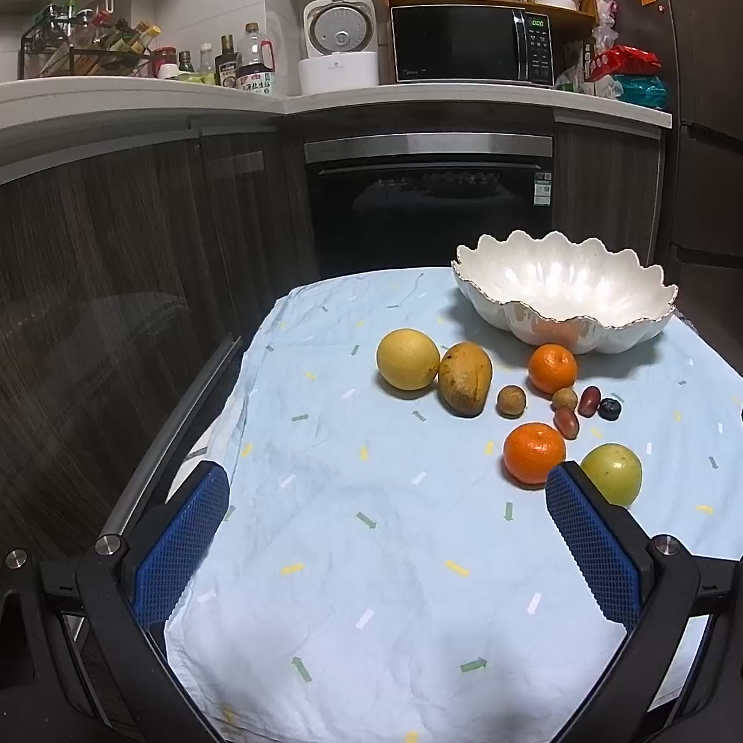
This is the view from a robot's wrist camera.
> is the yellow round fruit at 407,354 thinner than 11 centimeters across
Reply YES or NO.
YES
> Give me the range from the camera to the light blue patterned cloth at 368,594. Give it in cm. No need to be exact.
19 centimeters
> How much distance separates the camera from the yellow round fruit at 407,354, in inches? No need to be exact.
13 inches
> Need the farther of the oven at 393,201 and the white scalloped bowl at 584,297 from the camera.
the oven
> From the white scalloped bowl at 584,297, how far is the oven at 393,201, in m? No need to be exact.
0.53 meters
